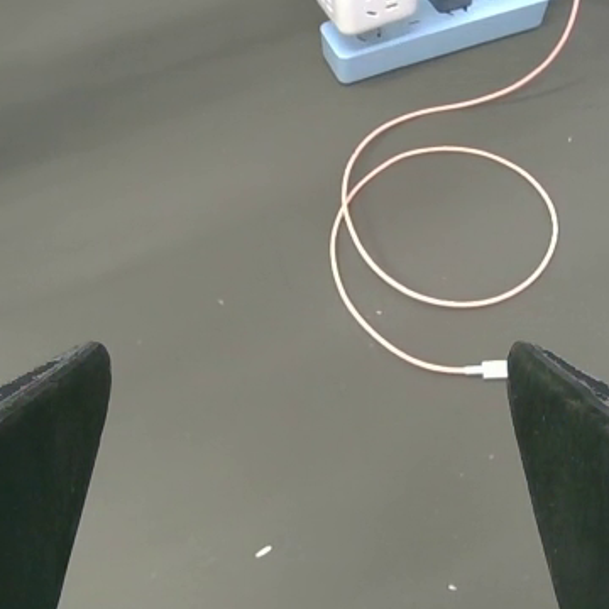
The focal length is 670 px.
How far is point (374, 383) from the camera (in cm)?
36.1
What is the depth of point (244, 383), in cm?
36.4
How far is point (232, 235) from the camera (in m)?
0.418
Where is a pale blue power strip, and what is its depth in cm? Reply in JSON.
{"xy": [511, 0], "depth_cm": 49.1}
